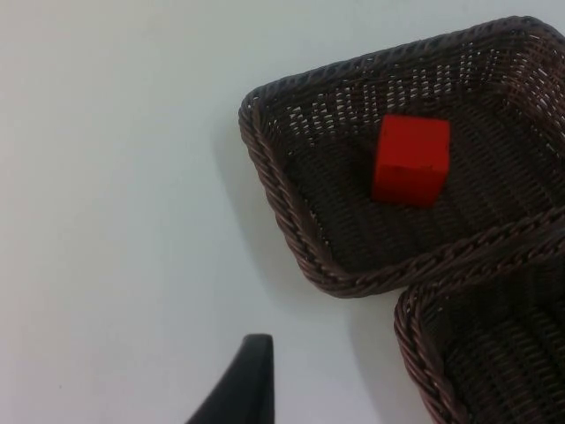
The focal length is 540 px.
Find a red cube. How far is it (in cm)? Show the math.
Position in the image: (412, 149)
Edge pixels: (407, 204), (417, 117)
Span in pixels = sqrt((417 - 407)^2 + (204 - 117)^2) = 88 px
Physical span: about 6.8 cm
Depth = focal length * physical span / span in pixels = 540 * 6.8 / 88 = 41.7 cm
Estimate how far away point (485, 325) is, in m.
0.393
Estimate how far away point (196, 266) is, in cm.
42.6
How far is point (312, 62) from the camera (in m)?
0.537
